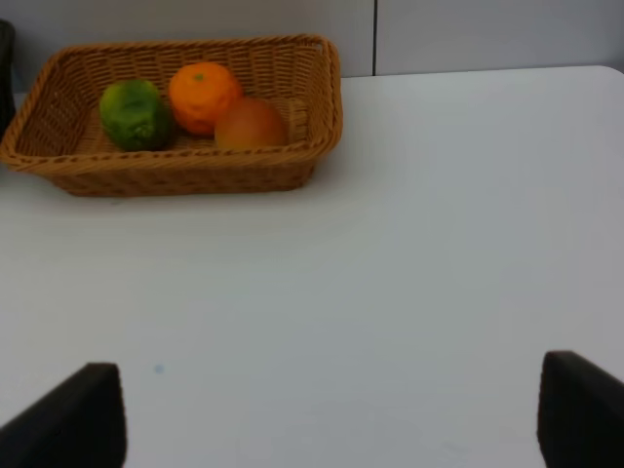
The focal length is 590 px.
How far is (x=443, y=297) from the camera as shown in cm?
45.1

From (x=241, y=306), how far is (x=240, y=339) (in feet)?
0.10

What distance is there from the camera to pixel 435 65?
2.146 feet

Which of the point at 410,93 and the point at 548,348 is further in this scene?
the point at 410,93

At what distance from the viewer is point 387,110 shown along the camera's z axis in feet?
2.03

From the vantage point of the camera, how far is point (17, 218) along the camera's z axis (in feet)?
1.78

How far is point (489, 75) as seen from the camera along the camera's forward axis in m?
0.65

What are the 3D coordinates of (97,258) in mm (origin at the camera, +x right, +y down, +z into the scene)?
(-180, 18, 503)

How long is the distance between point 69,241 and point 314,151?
23.0 cm

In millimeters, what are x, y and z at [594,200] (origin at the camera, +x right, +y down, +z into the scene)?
(245, -32, 510)

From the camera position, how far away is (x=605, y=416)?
9.4 centimetres

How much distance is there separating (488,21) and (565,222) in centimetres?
24.5

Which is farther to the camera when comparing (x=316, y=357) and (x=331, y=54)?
(x=331, y=54)

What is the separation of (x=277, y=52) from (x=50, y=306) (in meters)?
0.33

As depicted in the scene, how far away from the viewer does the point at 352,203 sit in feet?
1.73

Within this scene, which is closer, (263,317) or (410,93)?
(263,317)

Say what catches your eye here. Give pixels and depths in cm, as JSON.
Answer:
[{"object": "tan basket", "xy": [176, 175], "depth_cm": 51.0}]

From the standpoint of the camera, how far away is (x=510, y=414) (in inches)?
15.13
